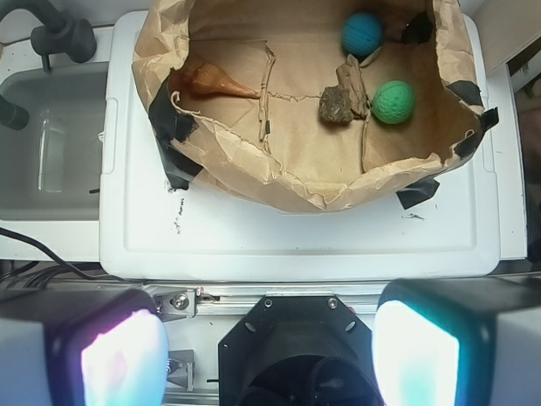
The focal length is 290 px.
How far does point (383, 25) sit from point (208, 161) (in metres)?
0.254

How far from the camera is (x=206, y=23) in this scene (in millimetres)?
285

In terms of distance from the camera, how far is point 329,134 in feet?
0.974

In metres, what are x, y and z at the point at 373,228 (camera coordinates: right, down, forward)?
(0.104, 0.025, 0.291)

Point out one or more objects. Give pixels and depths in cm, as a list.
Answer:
- green ball (393,103): 26.3 cm
- white platform (256,235): 28.9 cm
- grey sink (47,148): 33.1 cm

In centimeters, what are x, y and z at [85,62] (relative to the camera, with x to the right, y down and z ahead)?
(-21.9, -16.7, 31.8)

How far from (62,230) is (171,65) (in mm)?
240

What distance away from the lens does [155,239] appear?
11.37 inches

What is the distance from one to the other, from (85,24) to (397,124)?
0.360 meters

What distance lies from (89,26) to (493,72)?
1.528ft

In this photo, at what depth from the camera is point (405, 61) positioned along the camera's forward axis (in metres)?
0.299

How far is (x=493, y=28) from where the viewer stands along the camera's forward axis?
0.283m

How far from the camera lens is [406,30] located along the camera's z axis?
29.2cm

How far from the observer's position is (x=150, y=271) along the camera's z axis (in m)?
0.284

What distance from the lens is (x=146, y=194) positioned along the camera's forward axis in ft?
0.961
